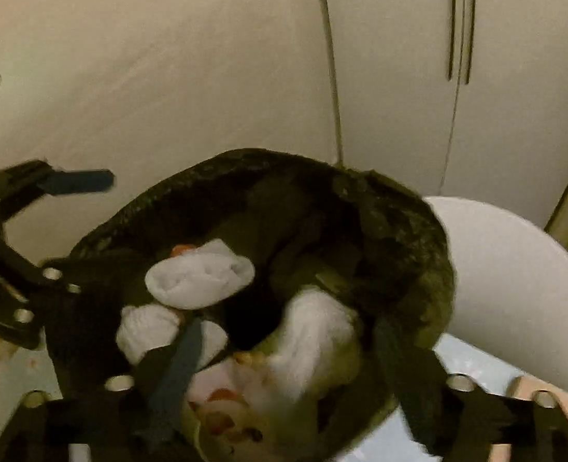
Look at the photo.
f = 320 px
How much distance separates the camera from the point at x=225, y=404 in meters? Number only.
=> 0.17
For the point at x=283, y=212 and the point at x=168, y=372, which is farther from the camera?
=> point at x=283, y=212
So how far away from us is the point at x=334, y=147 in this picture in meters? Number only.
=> 1.32
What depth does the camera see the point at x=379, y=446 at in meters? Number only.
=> 0.24
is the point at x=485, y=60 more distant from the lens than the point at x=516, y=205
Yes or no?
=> No.
